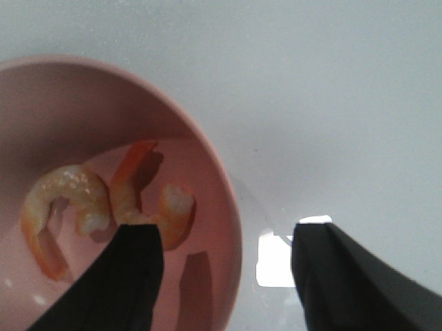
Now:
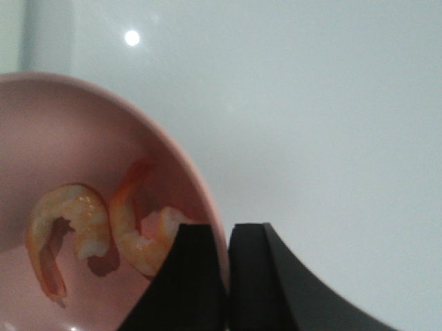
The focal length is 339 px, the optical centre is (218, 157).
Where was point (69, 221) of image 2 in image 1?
moved
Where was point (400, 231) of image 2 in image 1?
[435, 111]
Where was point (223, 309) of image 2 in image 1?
on the gripper
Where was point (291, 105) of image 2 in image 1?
out of view
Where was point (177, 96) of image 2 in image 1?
out of view
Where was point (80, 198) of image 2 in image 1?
moved
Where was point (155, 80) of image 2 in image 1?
out of view
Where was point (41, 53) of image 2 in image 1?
out of view
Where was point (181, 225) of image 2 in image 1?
on the gripper
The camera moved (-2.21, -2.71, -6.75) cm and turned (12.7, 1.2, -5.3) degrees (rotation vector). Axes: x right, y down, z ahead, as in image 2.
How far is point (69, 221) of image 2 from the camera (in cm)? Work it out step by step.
Same point in image 1: it moved, so can't triangulate
Depth ≈ 16.9 cm
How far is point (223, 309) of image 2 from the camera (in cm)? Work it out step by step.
Same point in image 1: it moves with the camera, so can't triangulate
Depth ≈ 7.9 cm
